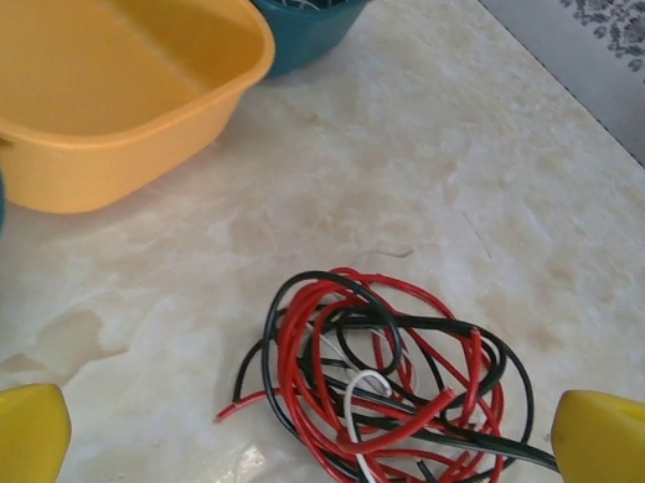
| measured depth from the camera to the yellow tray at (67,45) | 27 cm |
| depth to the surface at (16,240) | 21 cm |
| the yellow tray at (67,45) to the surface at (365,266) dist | 22 cm |
